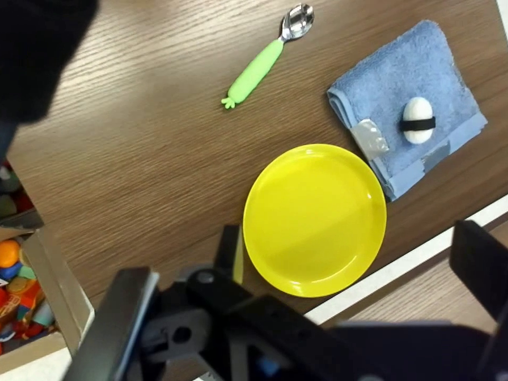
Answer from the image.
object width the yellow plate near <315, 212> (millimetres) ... 179
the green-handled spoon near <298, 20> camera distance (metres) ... 0.437
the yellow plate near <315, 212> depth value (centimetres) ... 47.8
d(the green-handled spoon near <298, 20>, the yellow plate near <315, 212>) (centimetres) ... 22.4
